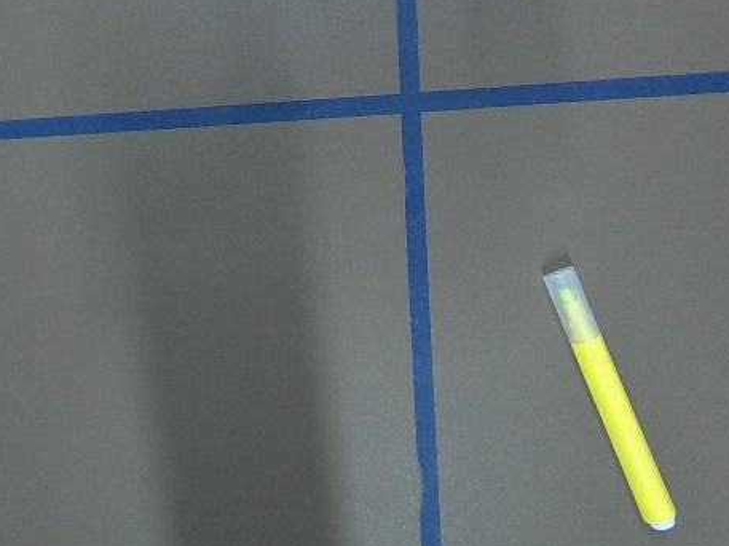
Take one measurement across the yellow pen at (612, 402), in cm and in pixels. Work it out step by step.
Real size ≈ 13.8 cm
Edges: (556, 267), (665, 530)
Apparent size = √((665 − 556)² + (530 − 267)²) = 285 px
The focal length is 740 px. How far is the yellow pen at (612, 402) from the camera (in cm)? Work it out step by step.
Depth = focal length × real size ÷ apparent size = 740 × 13.8 ÷ 285 = 35.8 cm
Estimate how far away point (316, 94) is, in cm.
37.4
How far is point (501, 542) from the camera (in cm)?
37.3
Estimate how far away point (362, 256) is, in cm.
37.5
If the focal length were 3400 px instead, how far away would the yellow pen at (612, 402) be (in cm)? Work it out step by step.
Depth = focal length × real size ÷ apparent size = 3400 × 13.8 ÷ 285 = 164.6 cm
